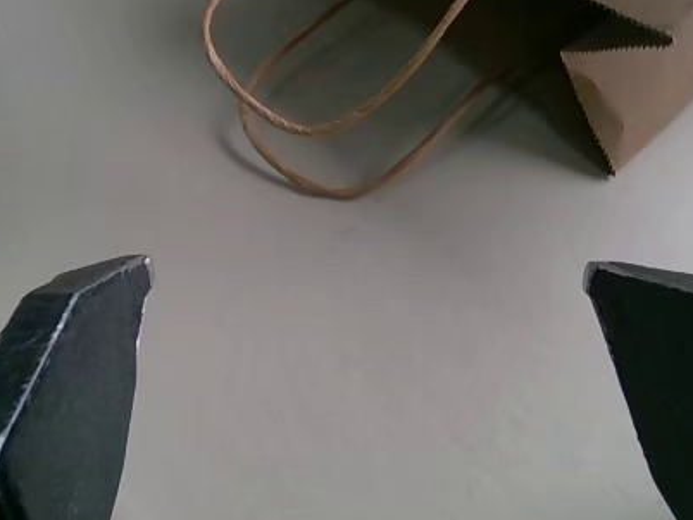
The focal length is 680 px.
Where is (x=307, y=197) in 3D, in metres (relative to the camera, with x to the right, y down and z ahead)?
(-0.015, -0.024, 0.259)

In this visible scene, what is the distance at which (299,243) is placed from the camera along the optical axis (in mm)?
251

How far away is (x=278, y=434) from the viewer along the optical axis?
0.723 feet

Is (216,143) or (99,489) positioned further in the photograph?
(216,143)

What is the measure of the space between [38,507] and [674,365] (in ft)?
0.235

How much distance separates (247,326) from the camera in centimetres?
23.7

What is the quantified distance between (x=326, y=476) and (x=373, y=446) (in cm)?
1.7

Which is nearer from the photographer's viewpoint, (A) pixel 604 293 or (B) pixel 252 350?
(A) pixel 604 293

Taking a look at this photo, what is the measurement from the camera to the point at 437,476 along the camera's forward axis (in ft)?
0.705

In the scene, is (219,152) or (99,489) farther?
(219,152)

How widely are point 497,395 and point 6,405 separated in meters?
0.186

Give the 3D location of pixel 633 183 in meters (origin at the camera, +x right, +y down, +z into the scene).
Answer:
(0.108, -0.029, 0.256)

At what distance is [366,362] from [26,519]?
174 millimetres

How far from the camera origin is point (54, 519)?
66 mm

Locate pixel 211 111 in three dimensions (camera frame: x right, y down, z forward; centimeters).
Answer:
(-5.6, -6.2, 27.5)

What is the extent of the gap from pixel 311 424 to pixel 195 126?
0.128m

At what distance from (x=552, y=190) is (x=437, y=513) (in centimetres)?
12.3

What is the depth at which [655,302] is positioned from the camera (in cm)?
8.8

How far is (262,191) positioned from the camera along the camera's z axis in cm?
26.0

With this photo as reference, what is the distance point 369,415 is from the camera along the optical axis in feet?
0.734

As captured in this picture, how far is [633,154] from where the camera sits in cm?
25.8
